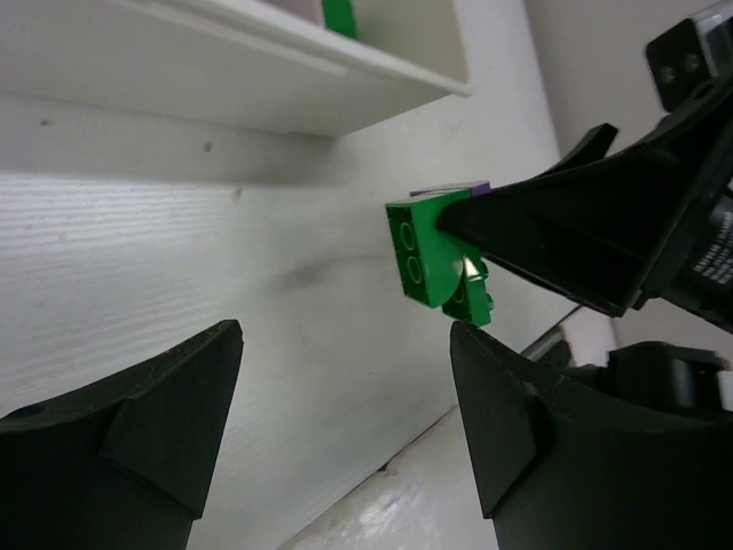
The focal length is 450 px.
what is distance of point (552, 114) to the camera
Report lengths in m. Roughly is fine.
0.68 metres

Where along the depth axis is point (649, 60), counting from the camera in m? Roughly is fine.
0.25 metres

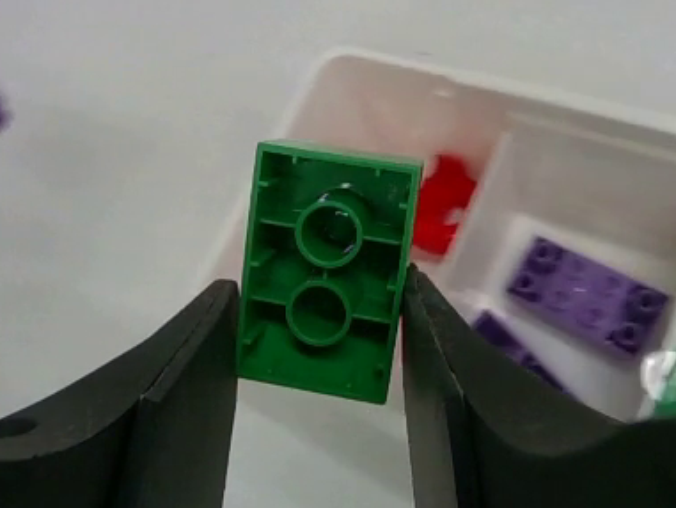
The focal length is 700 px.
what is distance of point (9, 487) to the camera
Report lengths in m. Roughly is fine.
0.05 metres

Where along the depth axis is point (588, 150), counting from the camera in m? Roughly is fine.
0.28 metres

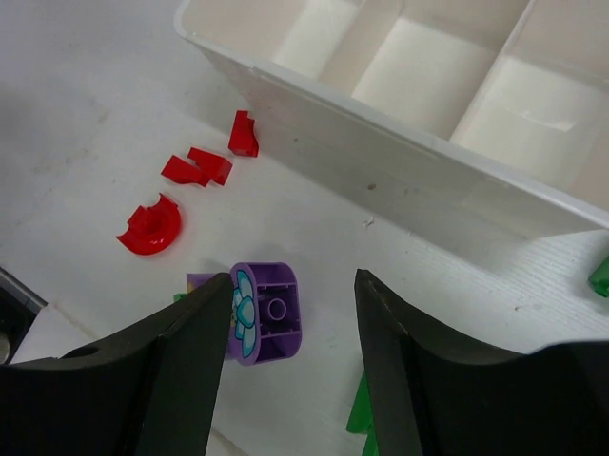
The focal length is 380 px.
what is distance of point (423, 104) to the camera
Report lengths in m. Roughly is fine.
0.27 metres

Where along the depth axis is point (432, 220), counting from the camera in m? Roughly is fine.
0.26 metres

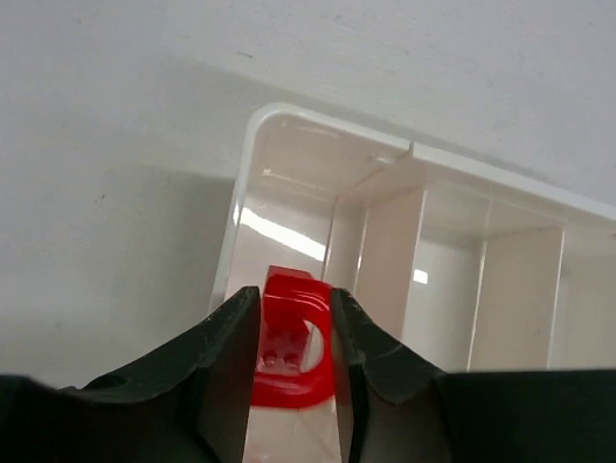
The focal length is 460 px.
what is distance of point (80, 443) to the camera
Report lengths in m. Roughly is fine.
0.04 metres

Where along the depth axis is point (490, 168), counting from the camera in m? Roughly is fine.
0.20 metres

